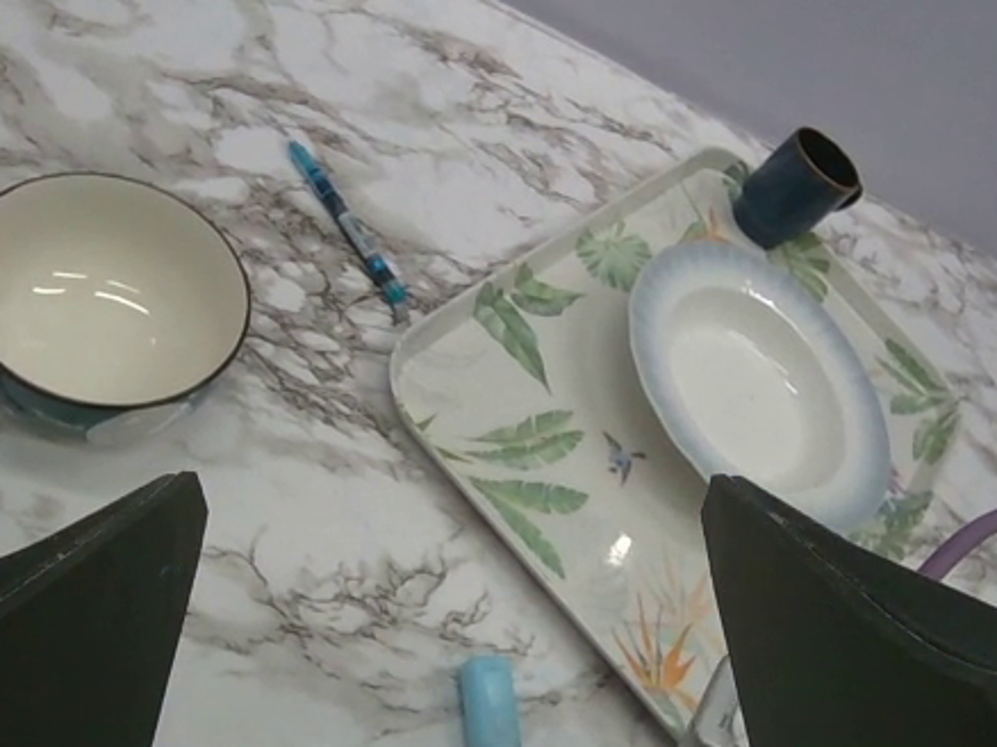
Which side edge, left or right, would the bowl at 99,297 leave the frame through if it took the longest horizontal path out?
right
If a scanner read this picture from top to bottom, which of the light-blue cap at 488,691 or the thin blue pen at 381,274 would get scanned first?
the thin blue pen
